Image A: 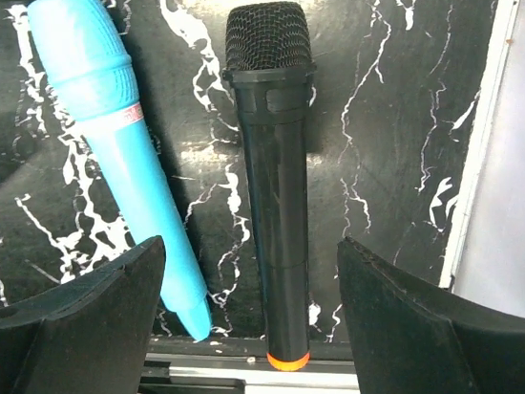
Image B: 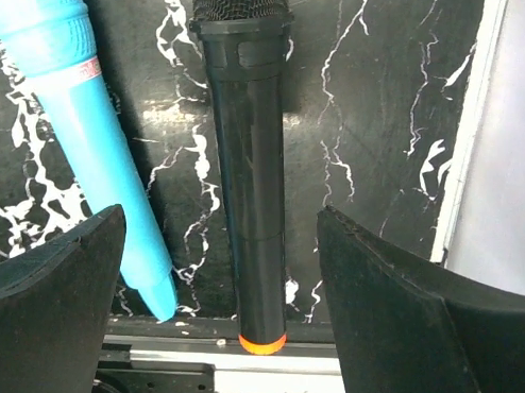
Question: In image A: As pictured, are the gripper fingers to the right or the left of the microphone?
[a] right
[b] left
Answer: [a] right

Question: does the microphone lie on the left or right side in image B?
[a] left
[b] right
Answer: [a] left

